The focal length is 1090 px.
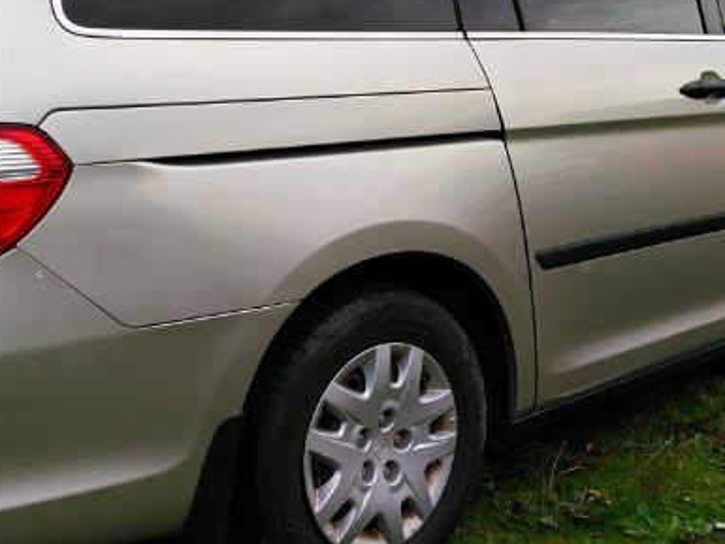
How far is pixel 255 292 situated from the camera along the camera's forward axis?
210 centimetres

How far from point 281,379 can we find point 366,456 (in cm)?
31

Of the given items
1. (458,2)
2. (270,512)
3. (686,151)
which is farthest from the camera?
(686,151)

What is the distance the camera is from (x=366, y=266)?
2.38 m

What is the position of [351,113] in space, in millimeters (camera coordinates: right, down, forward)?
(-25, -332, 2286)

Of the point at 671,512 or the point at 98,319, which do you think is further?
the point at 671,512

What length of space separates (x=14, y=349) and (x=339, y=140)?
0.80m

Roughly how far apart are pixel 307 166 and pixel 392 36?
45 cm

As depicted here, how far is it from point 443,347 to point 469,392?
16 centimetres

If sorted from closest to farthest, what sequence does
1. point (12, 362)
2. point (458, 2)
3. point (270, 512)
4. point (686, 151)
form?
point (12, 362) < point (270, 512) < point (458, 2) < point (686, 151)

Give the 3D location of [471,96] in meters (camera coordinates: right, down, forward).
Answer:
(0.25, -0.41, 2.55)

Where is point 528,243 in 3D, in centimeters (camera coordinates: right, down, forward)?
(40, -7, 269)

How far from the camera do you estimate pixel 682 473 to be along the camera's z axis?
3.19 m

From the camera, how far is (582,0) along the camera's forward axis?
299 cm

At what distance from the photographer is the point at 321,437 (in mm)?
2294

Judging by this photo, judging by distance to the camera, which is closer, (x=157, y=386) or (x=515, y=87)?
(x=157, y=386)

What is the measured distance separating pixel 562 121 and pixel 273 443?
114 cm

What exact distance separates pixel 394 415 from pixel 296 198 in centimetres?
57

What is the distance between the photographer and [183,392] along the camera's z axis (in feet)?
6.73

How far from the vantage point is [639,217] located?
2996 millimetres

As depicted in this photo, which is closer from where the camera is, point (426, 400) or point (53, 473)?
point (53, 473)

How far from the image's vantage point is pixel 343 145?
2.26m

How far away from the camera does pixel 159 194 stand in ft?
6.46
